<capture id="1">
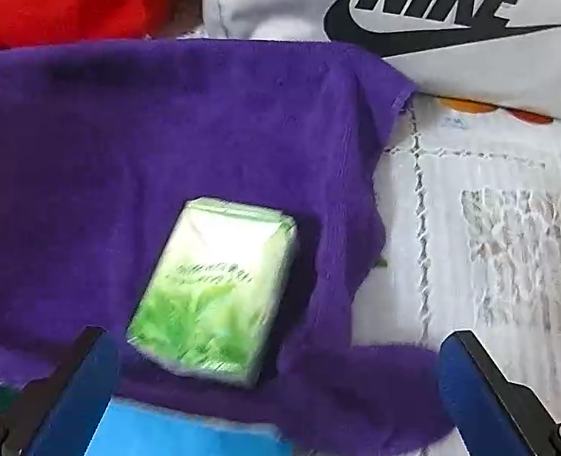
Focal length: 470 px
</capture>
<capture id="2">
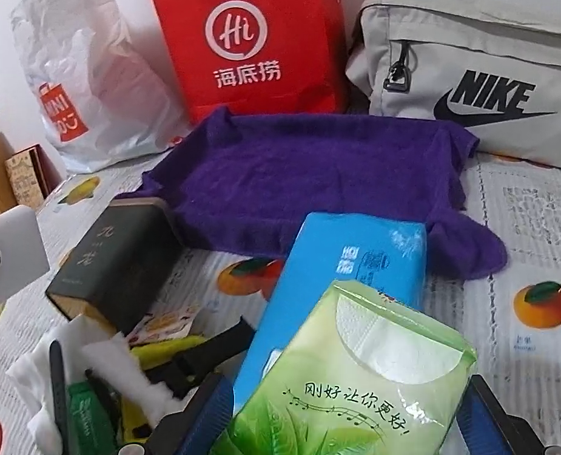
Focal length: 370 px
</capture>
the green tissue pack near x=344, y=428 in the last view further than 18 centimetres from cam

No.

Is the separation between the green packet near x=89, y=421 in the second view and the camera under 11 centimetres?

No.

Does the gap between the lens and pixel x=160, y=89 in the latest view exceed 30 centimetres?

Yes.

